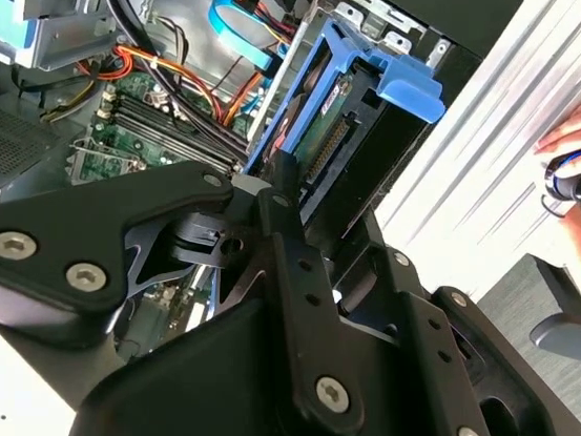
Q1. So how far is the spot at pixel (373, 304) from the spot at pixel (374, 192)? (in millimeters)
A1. It comes to 38 millimeters.

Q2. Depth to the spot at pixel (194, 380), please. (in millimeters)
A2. The camera is 63 millimeters from the spot at pixel (194, 380).

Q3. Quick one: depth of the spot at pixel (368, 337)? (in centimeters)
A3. 9.0 centimeters or so.

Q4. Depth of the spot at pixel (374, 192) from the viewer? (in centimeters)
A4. 13.6 centimeters or so.

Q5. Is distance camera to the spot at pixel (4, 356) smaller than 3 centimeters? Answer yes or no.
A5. No

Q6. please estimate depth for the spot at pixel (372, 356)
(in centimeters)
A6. Looks like 8.5 centimeters.

